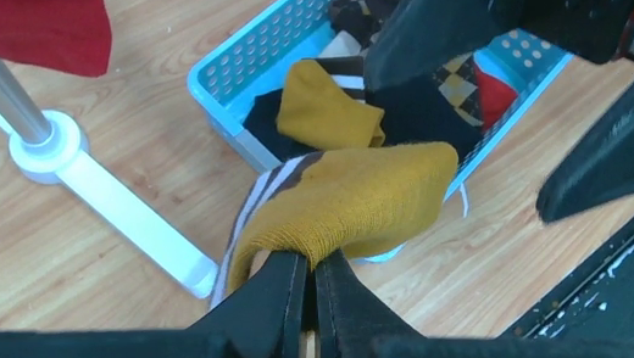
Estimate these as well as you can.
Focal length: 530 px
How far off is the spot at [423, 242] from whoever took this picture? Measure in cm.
47 centimetres

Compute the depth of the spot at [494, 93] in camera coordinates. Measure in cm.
46 centimetres

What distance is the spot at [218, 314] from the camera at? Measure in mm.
86 millimetres

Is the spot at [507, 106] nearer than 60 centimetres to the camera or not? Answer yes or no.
Yes

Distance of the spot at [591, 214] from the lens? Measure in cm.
51 centimetres

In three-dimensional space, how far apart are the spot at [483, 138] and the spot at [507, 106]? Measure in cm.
4 centimetres

